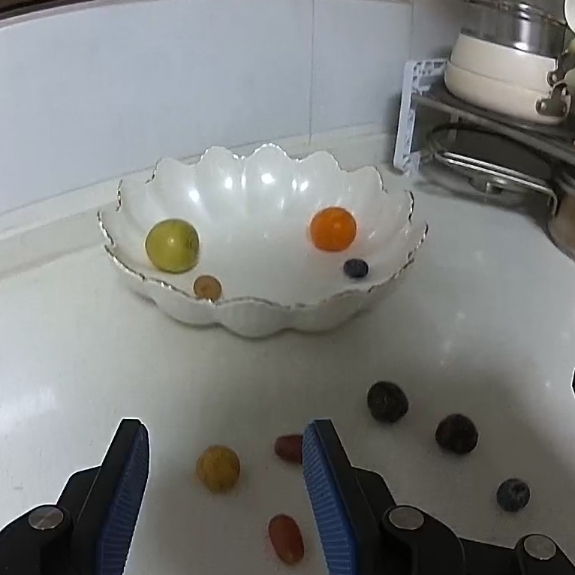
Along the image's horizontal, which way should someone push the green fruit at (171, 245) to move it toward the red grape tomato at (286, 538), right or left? right
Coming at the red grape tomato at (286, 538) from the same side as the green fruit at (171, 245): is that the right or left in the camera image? left
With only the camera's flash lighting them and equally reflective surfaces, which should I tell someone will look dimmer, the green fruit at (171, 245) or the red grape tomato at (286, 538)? the green fruit
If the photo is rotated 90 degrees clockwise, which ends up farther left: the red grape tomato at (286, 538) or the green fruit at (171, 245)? the red grape tomato
